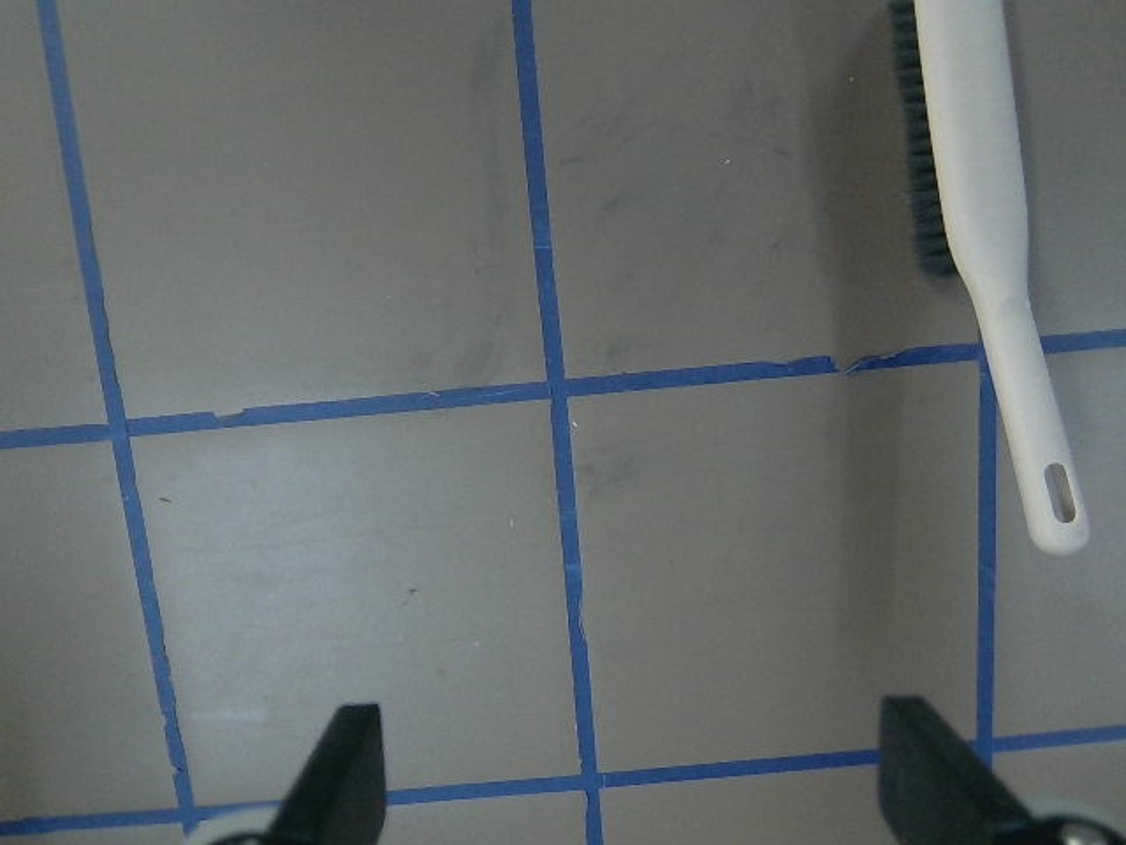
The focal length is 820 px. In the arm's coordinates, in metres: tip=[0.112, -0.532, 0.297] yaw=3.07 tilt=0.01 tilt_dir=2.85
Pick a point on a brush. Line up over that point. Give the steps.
Brush: at (952, 44)
Where the gripper would land: (586, 472)
Error right in the picture ≈ 0.170 m
Error up in the picture ≈ 0.205 m
Picture right, in the arm's axes = (cos(yaw), sin(yaw)) = (cos(3.07), sin(3.07)) = (-0.997, 0.072)
Picture up, in the arm's axes = (-sin(yaw), cos(yaw)) = (-0.072, -0.997)
Move = error right * picture right + error up * picture up = 0.170 * (-0.997, 0.072) + 0.205 * (-0.072, -0.997) = (-0.184, -0.192) m
Target = tip + move = (0.112, -0.532) + (-0.184, -0.192) = (-0.072, -0.724) m
Length of the move = sqrt((-0.184)^2 + (-0.192)^2) = 0.266 m
Lined up before the move (within 0.02 m)? 0.266 >= 0.02, so no
